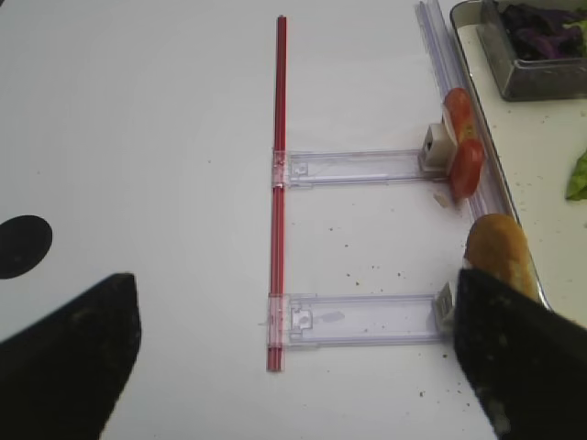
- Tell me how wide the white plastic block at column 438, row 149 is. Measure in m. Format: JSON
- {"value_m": 0.028}
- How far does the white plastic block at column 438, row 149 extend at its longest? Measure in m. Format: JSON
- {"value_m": 0.041}
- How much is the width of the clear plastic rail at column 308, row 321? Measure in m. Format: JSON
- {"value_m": 0.034}
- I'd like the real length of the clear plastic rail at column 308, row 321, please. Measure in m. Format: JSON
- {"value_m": 0.110}
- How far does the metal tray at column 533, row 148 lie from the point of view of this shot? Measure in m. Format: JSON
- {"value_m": 0.404}
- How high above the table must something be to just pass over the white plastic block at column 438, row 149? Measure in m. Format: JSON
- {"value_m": 0.046}
